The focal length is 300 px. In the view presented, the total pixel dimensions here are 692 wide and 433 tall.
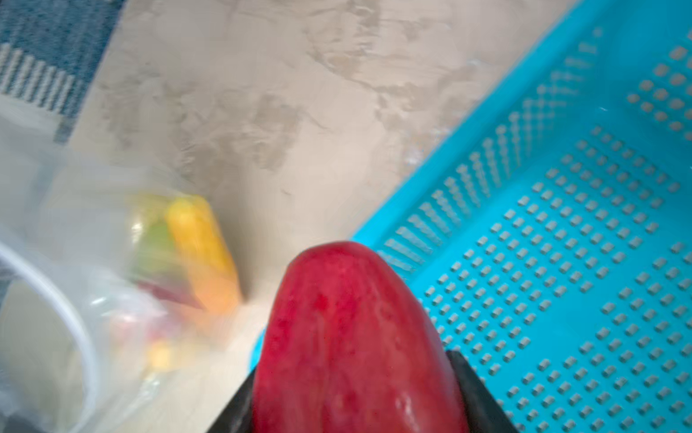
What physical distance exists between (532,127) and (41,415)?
67.0 centimetres

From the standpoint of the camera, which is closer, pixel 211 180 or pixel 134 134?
pixel 211 180

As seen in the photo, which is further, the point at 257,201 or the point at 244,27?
the point at 244,27

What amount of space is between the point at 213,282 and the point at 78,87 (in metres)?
0.52

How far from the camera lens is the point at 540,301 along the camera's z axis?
0.754 ft

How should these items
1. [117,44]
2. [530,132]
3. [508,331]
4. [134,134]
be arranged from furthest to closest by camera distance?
[117,44]
[134,134]
[508,331]
[530,132]

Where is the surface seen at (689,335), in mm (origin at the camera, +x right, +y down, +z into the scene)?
(232, 75, 194)

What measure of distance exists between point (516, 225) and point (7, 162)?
756 mm

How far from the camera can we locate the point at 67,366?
43.9 centimetres

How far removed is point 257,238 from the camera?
34.6cm

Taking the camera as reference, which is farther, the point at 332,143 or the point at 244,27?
the point at 244,27

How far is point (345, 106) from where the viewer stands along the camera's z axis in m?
0.32

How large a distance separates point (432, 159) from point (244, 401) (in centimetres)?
14.5

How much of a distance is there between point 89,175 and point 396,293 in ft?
1.89

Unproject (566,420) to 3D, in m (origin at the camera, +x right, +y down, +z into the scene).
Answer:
(0.159, 0.137, 0.215)

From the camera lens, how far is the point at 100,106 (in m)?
0.50

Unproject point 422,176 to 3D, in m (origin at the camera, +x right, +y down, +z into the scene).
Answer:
(0.046, -0.022, 0.177)

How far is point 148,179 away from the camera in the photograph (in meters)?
0.43

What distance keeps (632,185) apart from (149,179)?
53.1cm

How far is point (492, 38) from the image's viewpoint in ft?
0.89

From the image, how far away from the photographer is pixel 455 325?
0.25 meters

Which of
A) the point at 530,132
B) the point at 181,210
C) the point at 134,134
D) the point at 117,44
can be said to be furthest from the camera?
the point at 117,44

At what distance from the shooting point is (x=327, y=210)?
1.037 feet
